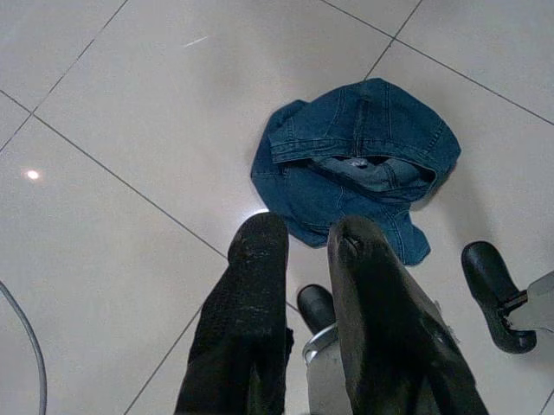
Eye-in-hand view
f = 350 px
Q1. How far would I have to move to get from point (249, 190) to point (153, 114) in a straight line in centimetres? Tell me briefly.
A1. The distance is about 28.1 cm.

Q2. How far would I have to move to get from point (67, 72) to point (228, 137) in a straight line in centimetres? Tell me briefly.
A2. The distance is about 42.6 cm.

Q3. How far would I have to move to get from point (515, 130) to point (15, 41) in a straight line in centimetres? Tell me briefly.
A3. The distance is about 114.6 cm.

Q4. What's the z-distance of point (153, 114) from the camera in centimetres? Tell me briefly.
A4. Approximately 77.7 cm.

Q5. please estimate depth for point (515, 130)
[centimetres] Tell me briefly.
A5. About 71.3 cm.

Q6. Tell me how far into the scene point (67, 72) sits, measured from the camera. [centimetres] Tell me briefly.
A6. 81.8 cm, roughly.

